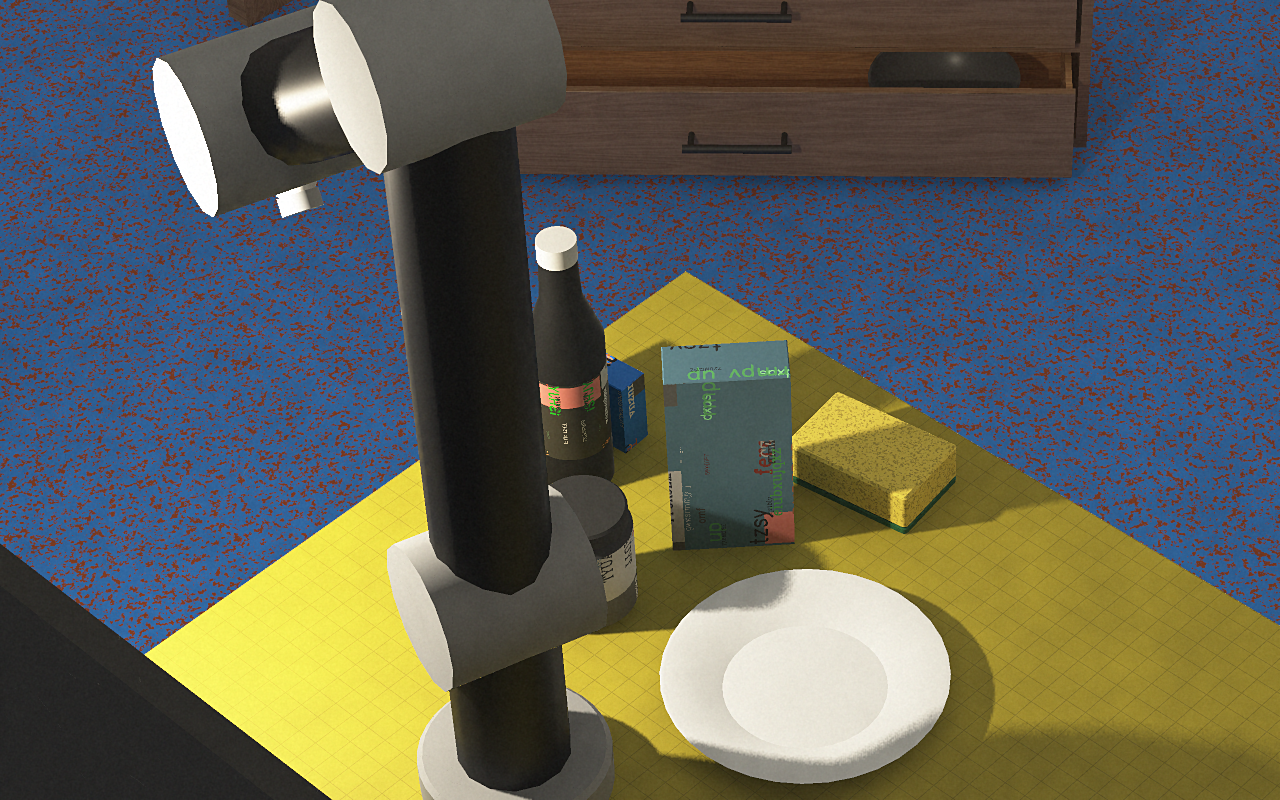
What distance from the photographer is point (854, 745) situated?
238.3 centimetres

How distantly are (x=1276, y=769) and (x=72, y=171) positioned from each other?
2438 millimetres

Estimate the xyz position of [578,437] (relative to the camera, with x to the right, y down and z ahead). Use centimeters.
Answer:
(-4.6, 2.8, 254.7)

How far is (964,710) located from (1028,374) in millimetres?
1673

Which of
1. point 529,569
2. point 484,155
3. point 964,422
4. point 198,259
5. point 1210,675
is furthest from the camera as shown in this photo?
point 198,259

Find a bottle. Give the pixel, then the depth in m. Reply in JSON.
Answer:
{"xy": [570, 364], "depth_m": 2.497}

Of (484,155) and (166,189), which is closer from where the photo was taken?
(484,155)

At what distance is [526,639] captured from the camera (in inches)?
87.30

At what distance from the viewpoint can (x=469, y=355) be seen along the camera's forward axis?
2.06m

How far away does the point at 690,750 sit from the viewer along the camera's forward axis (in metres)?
2.40

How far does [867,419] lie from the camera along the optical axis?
2.58 m

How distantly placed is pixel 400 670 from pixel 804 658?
292 mm

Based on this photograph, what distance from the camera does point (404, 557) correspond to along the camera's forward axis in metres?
2.21

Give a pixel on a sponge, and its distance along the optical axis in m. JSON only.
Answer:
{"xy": [872, 462], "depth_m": 2.547}

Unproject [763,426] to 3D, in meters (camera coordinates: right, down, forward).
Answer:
(0.089, 0.019, 2.459)

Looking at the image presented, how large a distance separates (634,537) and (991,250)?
174.5cm

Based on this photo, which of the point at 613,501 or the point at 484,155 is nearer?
the point at 484,155

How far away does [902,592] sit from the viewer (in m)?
2.50

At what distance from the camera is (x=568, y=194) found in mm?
4339
